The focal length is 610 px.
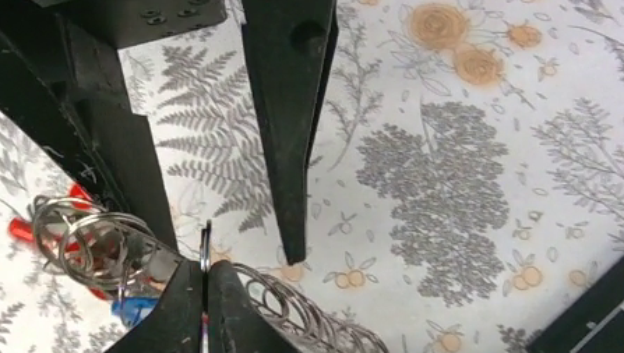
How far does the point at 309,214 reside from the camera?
0.375 meters

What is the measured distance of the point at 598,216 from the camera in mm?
374

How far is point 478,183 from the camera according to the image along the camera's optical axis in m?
0.383

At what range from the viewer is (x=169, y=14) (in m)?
0.176

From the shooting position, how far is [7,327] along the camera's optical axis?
343mm

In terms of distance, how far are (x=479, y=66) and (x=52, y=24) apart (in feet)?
1.078

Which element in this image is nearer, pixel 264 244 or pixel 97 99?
pixel 97 99

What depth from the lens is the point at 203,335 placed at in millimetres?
97

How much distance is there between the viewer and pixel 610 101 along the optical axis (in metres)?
0.407

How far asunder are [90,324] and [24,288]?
0.052m

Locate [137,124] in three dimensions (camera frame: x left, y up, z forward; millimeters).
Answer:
(55, 16, 184)

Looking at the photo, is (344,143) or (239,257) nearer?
(239,257)

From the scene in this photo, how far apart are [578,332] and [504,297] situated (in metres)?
0.041

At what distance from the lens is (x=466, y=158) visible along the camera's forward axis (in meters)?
0.391

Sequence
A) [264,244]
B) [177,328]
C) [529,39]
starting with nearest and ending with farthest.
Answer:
[177,328], [264,244], [529,39]

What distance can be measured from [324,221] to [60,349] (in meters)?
0.177

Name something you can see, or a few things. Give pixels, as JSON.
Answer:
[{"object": "blue key tag", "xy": [137, 309]}]

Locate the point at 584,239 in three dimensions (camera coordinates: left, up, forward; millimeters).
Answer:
(-150, -36, 368)
